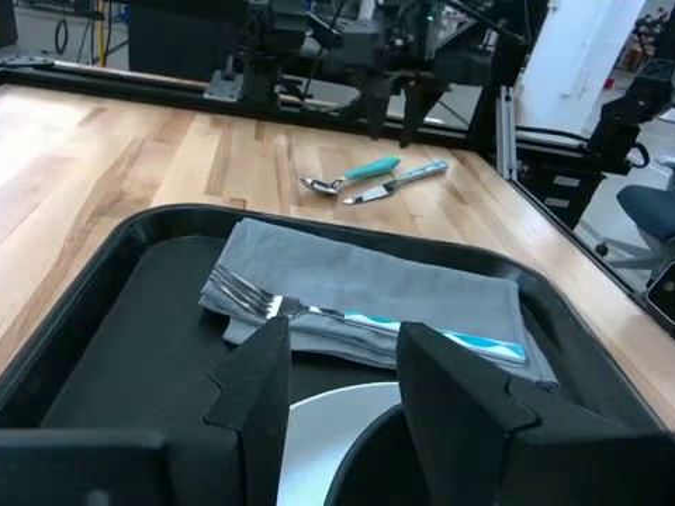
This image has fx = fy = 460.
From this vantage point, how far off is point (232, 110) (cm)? Roughly 67.6 centimetres.
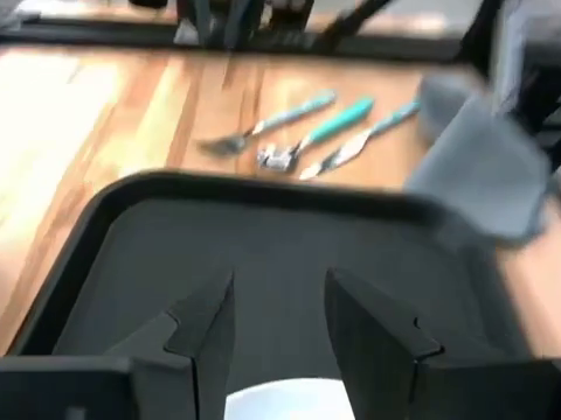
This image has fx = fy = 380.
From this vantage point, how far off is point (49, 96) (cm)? Roughly 56.7 centimetres.
